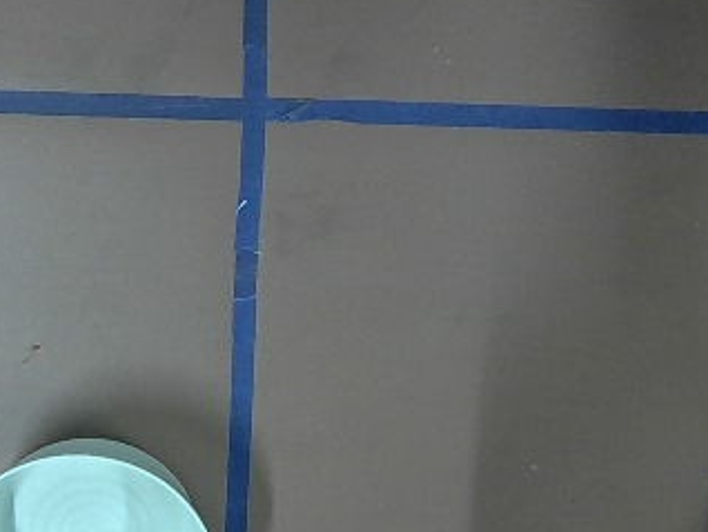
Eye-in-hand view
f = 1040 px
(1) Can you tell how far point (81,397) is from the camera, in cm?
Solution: 46.0
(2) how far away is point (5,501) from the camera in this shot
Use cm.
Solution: 45.8
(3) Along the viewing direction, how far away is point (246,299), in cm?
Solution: 45.8
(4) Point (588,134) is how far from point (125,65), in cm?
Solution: 20.0
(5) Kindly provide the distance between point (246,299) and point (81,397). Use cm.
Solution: 8.8
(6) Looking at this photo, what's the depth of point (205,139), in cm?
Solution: 43.9
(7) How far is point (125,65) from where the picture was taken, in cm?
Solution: 42.7
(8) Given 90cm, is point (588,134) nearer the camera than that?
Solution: Yes
